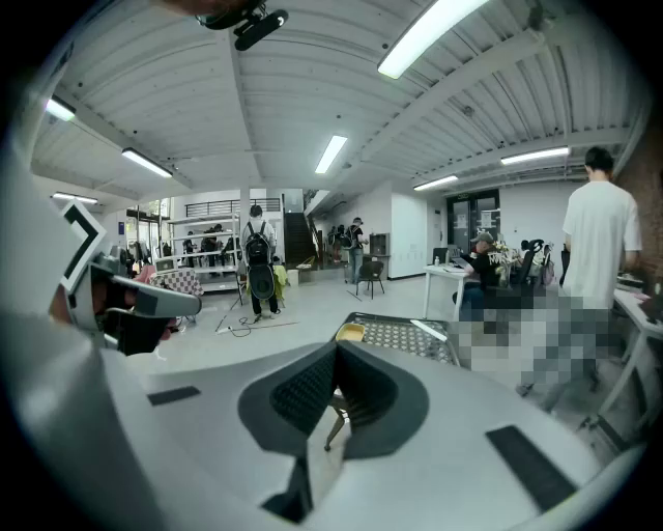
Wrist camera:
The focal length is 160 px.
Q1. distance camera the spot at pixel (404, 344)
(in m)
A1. Roughly 0.67 metres.

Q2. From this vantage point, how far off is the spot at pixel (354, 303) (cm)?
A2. The spot at pixel (354, 303) sits about 279 centimetres away.

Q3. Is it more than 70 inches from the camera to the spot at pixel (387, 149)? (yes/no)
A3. yes

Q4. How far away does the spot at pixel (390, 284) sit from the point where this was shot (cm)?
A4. Its depth is about 382 centimetres.

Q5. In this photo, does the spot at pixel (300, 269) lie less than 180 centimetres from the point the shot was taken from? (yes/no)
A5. no

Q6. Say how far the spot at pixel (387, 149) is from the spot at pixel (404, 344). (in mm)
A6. Roughly 3288 millimetres.

